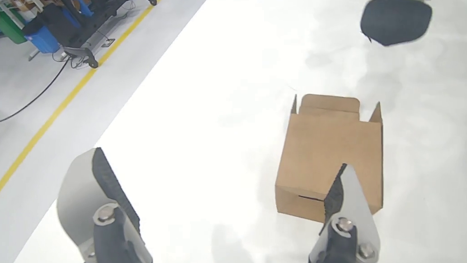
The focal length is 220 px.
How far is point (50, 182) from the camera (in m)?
1.244
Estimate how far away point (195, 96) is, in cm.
37.5
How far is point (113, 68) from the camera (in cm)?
172.4
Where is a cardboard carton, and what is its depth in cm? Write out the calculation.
Position in the image: (327, 136)
Opposite edges: (281, 155), (382, 164)
Apparent size = sqrt((382 - 281)^2 + (164 - 155)^2) = 101 px
Physical size ≈ 8.1 cm
Distance = focal length * physical size / apparent size = 220 * 8.1 / 101 = 17.6 cm
